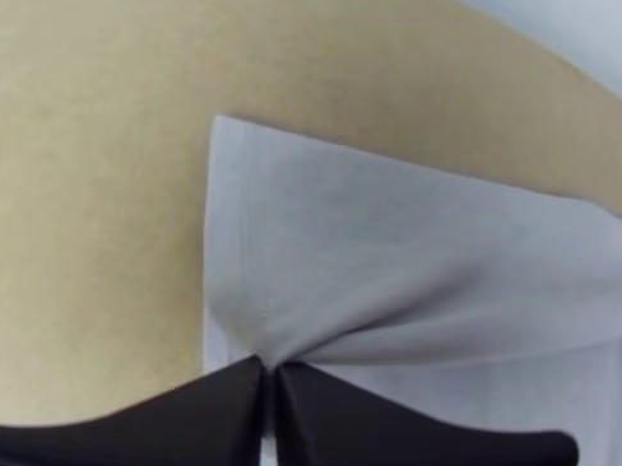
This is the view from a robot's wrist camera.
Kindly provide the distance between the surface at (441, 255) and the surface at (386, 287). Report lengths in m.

0.035 m

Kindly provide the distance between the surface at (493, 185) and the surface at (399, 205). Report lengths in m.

0.079 m

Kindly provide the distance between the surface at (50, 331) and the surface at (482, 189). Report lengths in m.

0.219 m

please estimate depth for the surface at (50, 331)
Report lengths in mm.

140 mm

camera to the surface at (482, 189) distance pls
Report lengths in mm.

229 mm

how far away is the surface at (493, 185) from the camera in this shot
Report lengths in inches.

9.4 in

